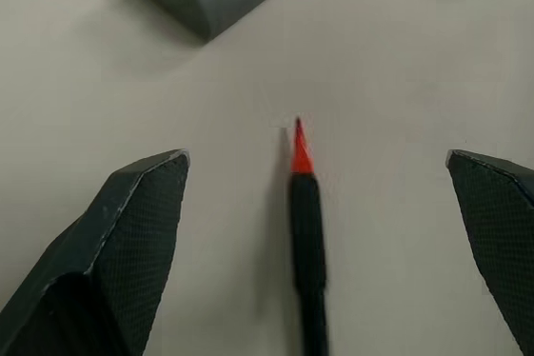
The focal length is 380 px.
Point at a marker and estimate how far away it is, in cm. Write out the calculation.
Position in the image: (308, 232)
Edge pixels: (292, 238), (323, 236)
Apparent size = sqrt((323 - 292)^2 + (238 - 236)^2) = 31 px
Physical size ≈ 1.1 cm
Distance from the camera = focal length * physical size / apparent size = 380 * 1.1 / 31 = 13.5 cm
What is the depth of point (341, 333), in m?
0.13
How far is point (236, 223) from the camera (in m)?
0.14
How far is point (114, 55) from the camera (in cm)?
18.1
